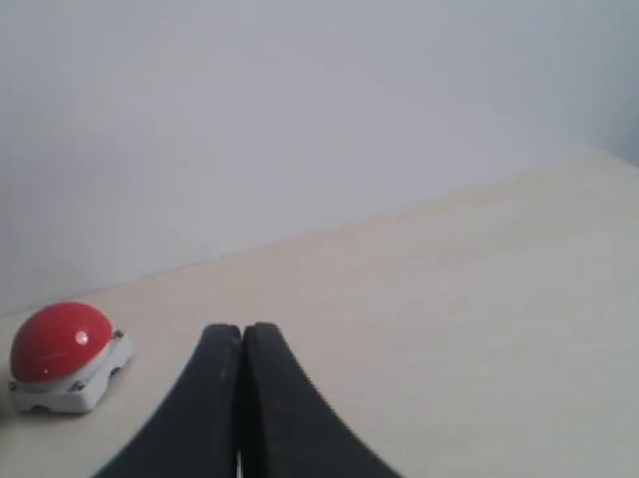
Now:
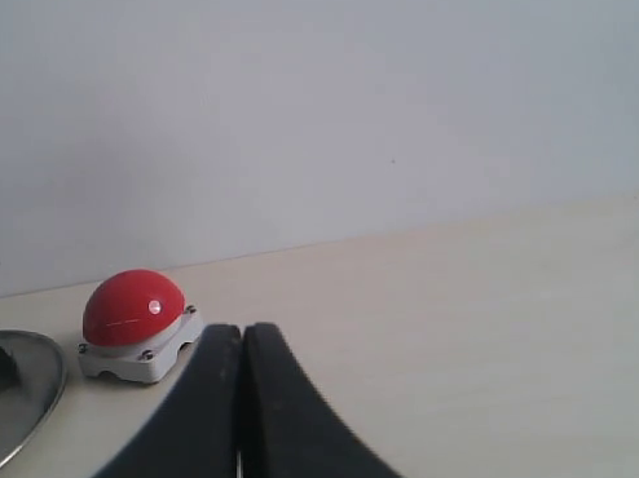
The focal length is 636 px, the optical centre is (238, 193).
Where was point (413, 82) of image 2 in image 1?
[312, 94]
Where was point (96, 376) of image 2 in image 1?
[28, 411]
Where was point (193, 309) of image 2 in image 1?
[120, 333]
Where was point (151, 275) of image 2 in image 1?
[77, 307]
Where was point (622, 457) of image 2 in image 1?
[510, 433]
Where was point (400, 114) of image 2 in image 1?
[303, 125]
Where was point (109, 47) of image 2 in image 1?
[13, 80]
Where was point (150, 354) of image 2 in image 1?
[81, 385]
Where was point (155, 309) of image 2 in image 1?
[83, 340]
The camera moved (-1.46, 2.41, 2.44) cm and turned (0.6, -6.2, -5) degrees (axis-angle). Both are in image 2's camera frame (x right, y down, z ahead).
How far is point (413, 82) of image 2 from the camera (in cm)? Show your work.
Match in image 1: (312, 94)
Lens distortion: small
With the camera's turn undone = (312, 94) rotated by (-0.6, 6.2, 5) degrees = (391, 109)
Disparity in y = 109 − 82 = 27 px
Pixels from centre = 109 − 193 = -84 px
Depth = (focal length × move down − pixels from centre × move ahead) / disparity = (636 × 2.41 − (-84) × 2.44) / 27 = (1532.76 − (-204.96)) / 27 = 1737.72 / 27 = 64.4 cm
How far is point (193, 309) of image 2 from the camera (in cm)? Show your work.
Match in image 1: (120, 333)
Lens distortion: small
With the camera's turn undone = (120, 333) rotated by (-0.6, 6.2, 5) degrees = (178, 330)
Disparity in y = 330 − 309 = 21 px
Pixels from centre = 330 − 193 = 137 px
Depth = (focal length × move down − pixels from centre × move ahead) / disparity = (636 × 2.41 − 137 × 2.44) / 21 = (1532.76 − 334.28) / 21 = 1198.48 / 21 = 57.1 cm
